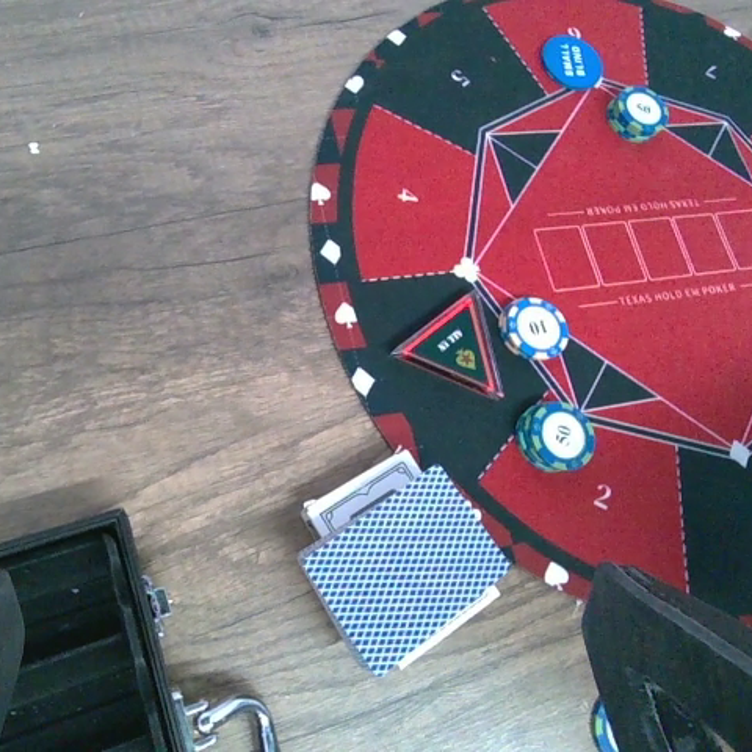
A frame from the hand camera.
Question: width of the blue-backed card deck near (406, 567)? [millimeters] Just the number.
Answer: 87

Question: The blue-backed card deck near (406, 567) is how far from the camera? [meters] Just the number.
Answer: 0.29

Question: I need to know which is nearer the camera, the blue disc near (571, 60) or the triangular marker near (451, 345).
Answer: triangular marker

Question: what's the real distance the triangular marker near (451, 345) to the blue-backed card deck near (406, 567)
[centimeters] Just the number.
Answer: 14

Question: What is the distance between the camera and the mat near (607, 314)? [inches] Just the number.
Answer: 16

